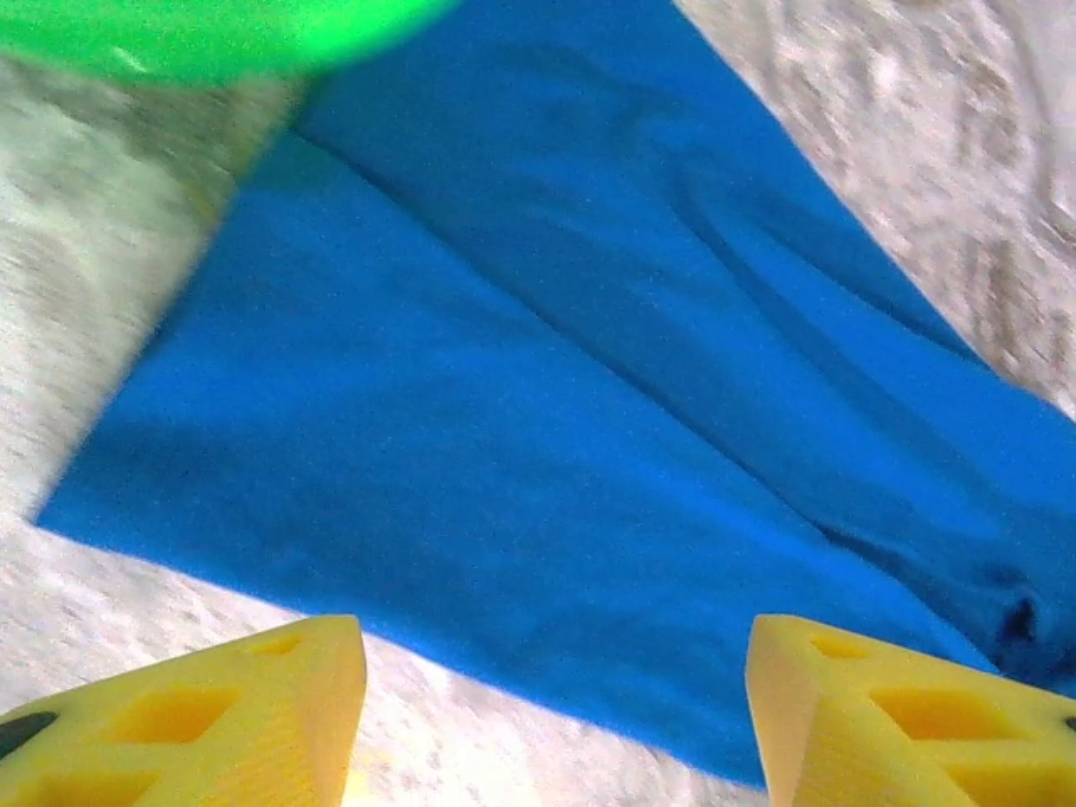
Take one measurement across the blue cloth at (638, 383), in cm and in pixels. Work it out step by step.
Real span: about 22.3 cm
Endpoints: (525, 694), (746, 89)
Span in the image = sqrt((746 - 525)^2 + (694 - 89)^2) = 644 px
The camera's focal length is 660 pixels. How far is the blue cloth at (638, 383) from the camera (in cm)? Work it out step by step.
Distance from the camera = focal length * real span / span in the image = 660 * 22.3 / 644 = 22.9 cm
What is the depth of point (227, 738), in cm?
6.0
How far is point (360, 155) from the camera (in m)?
0.180
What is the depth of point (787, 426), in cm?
25.8
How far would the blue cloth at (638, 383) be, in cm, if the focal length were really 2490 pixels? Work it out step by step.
Distance from the camera = focal length * real span / span in the image = 2490 * 22.3 / 644 = 86.2 cm
